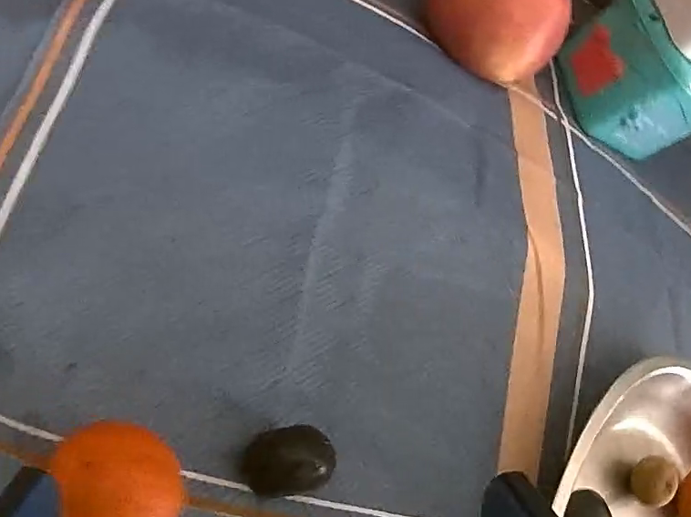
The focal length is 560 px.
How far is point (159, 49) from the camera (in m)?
0.184
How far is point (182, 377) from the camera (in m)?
0.160
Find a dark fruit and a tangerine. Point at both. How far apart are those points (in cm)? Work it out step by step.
Dark fruit: pixel (290, 461), depth: about 14.7 cm
Tangerine: pixel (122, 493), depth: about 12.1 cm
Offset across the image: about 3.9 cm
Depth offset = 14.7 - 12.1 = 2.6 cm
Total distance = sqrt(offset across the image^2 + depth offset^2) = sqrt(3.9^2 + 2.6^2) = 4.7 cm
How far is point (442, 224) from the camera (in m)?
0.206
